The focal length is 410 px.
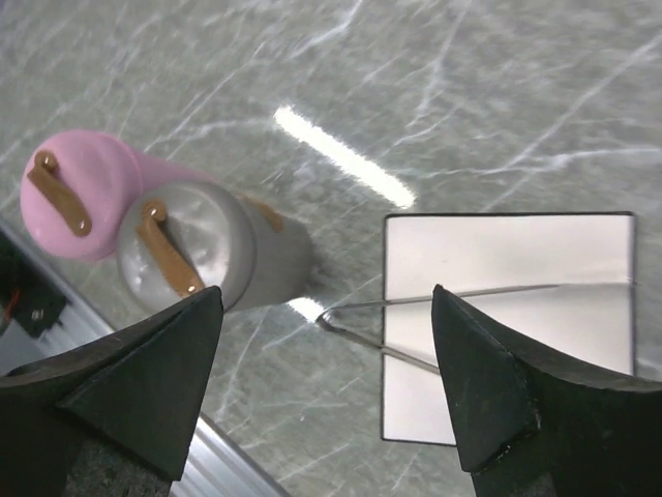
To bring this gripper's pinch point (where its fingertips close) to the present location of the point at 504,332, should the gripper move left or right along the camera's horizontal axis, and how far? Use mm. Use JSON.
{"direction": "right", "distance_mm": 46}

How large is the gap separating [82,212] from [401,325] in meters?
0.289

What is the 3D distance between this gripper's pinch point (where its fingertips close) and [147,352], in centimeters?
6.9

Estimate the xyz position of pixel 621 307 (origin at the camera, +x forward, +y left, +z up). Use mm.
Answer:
(344, -242, -52)

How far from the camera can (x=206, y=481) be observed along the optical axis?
1.480 ft

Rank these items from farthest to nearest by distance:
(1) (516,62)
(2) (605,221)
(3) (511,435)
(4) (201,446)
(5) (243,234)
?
(4) (201,446)
(1) (516,62)
(2) (605,221)
(5) (243,234)
(3) (511,435)

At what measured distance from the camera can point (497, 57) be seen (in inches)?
15.66

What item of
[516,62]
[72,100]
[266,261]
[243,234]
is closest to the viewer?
[243,234]

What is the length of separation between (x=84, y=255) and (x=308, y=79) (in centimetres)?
28.6

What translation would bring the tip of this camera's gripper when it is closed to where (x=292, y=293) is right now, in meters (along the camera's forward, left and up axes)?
(0.270, 0.043, -0.030)

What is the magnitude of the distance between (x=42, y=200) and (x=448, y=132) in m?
0.364

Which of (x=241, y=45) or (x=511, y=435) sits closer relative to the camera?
(x=511, y=435)

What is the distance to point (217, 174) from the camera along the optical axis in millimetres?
470

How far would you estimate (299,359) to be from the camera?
17.02 inches

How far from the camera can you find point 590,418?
54 mm

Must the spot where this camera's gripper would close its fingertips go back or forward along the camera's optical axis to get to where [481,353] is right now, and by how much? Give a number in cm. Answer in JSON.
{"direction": "back", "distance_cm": 5.4}

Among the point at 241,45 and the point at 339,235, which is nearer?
the point at 339,235

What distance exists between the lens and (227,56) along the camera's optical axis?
47.6 centimetres

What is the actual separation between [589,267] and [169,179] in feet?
1.251

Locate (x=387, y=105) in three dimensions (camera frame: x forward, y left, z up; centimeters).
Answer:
(42.3, -5.1, 14.7)

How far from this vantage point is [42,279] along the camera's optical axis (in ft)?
1.706

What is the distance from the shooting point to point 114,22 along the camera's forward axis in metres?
0.523

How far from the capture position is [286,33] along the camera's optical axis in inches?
18.04

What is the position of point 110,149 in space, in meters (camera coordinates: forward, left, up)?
(0.316, 0.179, 0.076)

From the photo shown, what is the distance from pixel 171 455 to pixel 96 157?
0.922 feet

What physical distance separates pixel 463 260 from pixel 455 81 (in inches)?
7.12

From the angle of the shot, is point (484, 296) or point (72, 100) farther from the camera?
point (72, 100)
